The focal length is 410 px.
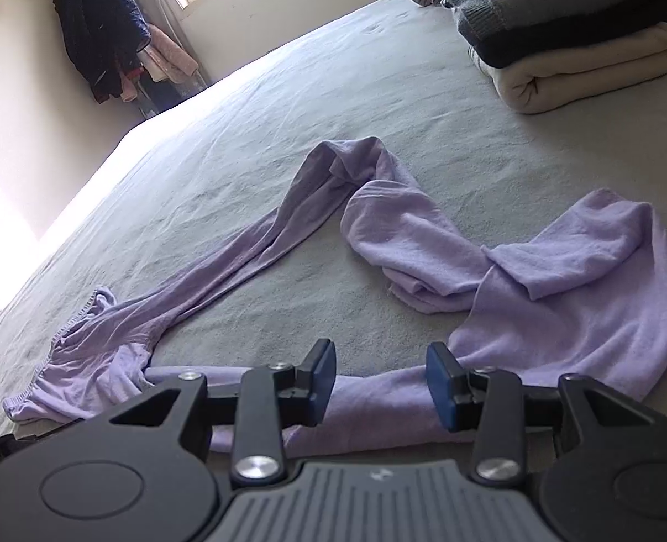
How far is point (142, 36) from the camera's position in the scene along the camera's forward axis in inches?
77.57

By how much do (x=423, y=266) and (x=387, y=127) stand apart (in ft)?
0.747

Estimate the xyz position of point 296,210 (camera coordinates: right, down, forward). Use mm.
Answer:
(-30, -48, 329)

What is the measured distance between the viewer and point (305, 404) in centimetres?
9.7

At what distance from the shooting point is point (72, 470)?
0.051 metres

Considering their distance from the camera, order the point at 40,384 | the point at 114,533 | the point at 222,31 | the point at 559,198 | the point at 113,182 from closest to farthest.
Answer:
the point at 114,533 < the point at 559,198 < the point at 40,384 < the point at 113,182 < the point at 222,31

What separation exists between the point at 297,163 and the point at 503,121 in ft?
0.742

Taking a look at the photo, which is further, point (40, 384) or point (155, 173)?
point (155, 173)

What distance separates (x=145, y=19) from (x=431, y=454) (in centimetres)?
288.3

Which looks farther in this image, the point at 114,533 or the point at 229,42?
the point at 229,42

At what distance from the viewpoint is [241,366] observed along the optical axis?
246 millimetres

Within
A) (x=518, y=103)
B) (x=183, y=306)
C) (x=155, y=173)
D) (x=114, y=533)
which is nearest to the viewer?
(x=114, y=533)

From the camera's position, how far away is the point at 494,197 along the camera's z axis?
0.237 meters

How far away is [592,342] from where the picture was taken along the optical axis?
14.3 centimetres

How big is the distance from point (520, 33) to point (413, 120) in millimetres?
139

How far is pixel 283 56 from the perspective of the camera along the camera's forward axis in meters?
1.104

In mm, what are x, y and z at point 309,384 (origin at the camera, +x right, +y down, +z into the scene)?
(-6, 29, 102)

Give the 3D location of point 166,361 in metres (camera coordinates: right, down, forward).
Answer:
(-0.131, 0.070, 0.298)

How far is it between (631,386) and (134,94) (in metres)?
2.811

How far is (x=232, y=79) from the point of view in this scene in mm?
1275

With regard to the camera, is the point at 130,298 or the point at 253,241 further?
the point at 130,298

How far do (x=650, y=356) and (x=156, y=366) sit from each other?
0.316 meters

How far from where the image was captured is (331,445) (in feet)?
0.500
